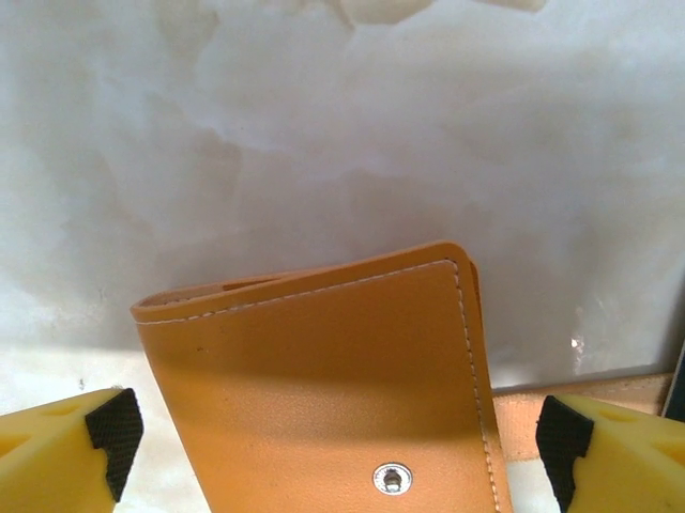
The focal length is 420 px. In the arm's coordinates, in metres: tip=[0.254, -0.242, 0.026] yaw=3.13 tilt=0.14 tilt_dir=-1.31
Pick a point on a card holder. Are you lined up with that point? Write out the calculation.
Card holder: pixel (321, 363)
Spot straight below the gripper: (339, 413)
Gap right in the picture ≈ -0.003 m
Gap up in the picture ≈ 0.015 m
Picture right, in the arm's axes = (cos(yaw), sin(yaw)) = (cos(3.13), sin(3.13)) = (-1.000, 0.012)
Picture up, in the arm's axes = (-sin(yaw), cos(yaw)) = (-0.012, -1.000)
Move = gap right × picture right + gap up × picture up = -0.003 × (-1.000, 0.012) + 0.015 × (-0.012, -1.000) = (0.003, -0.015) m
New position = tip + move = (0.254, -0.242) + (0.003, -0.015) = (0.257, -0.257) m
Distance to move = √(0.003² + (-0.015)²) = 0.015 m
Lined up (within 0.02 m)? 0.015 < 0.02, so yes
